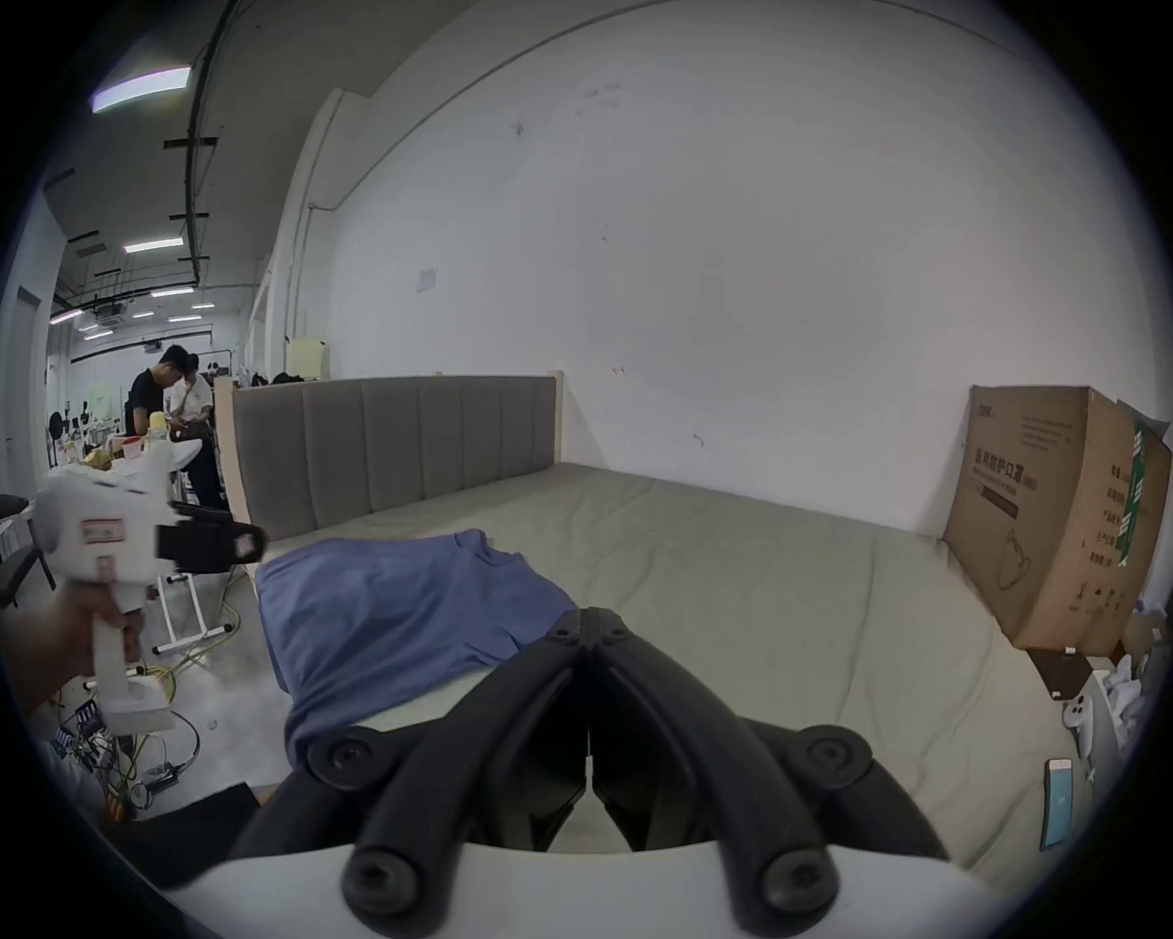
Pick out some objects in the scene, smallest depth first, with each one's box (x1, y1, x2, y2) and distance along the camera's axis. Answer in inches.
blue t-shirt: [257, 529, 576, 765]; 14.7 in
gray upholstered headboard: [216, 373, 561, 540]; 24.2 in

